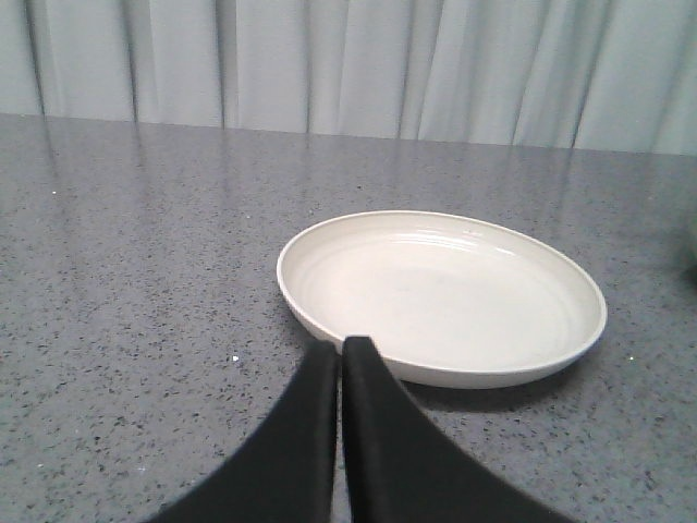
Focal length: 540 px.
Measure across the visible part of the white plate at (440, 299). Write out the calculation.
Real size ≈ 18.3 cm
Opposite edges: (277, 276), (604, 323)
Size in the image = sqrt((604 - 277)^2 + (323 - 276)^2) = 330 px
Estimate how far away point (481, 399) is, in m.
0.273
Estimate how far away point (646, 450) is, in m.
0.249
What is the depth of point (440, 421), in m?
0.258
